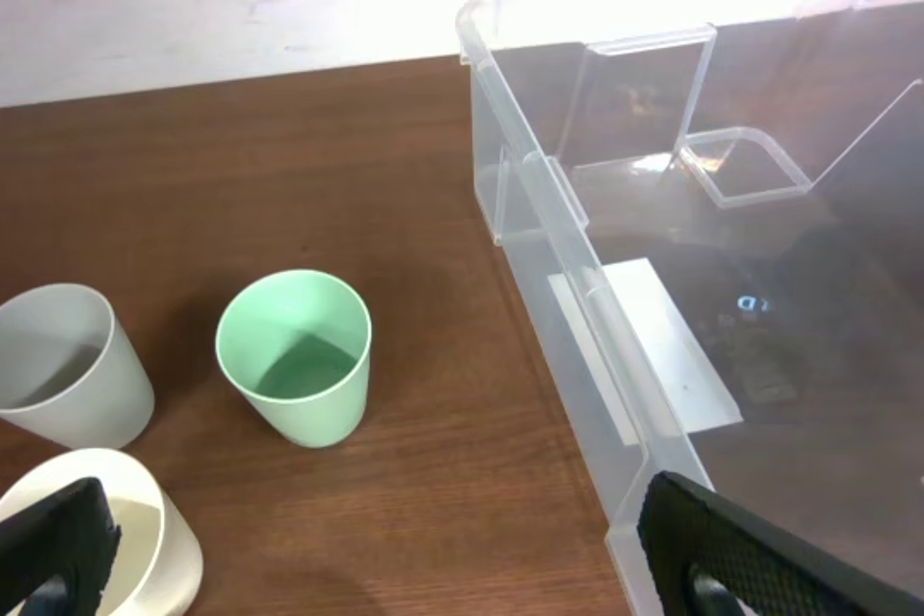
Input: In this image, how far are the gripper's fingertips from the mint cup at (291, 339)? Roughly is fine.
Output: Measured at the fingertips, my distance to the mint cup at (291, 339) is 24 cm.
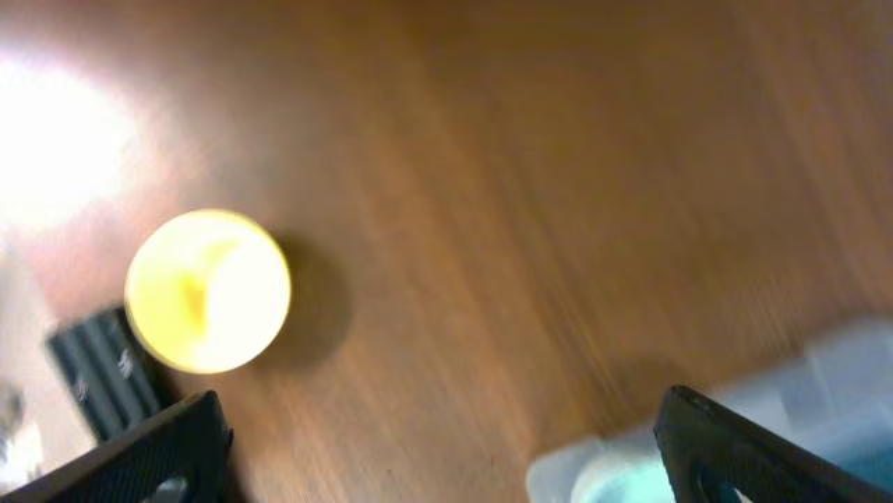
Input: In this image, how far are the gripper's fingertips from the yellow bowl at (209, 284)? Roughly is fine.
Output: Measured at the fingertips, my distance to the yellow bowl at (209, 284) is 35 cm.
